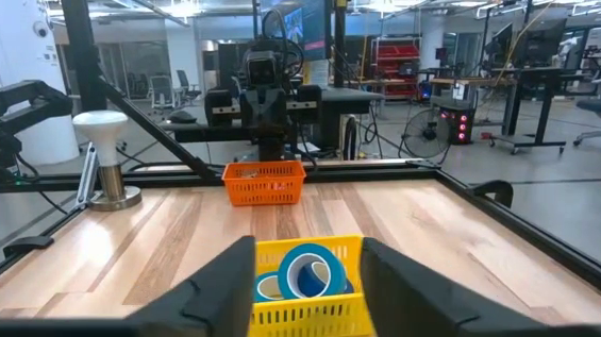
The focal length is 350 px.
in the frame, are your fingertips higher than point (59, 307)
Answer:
yep
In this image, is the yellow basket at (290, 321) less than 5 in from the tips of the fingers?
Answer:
nope
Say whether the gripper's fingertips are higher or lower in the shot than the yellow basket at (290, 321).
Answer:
higher
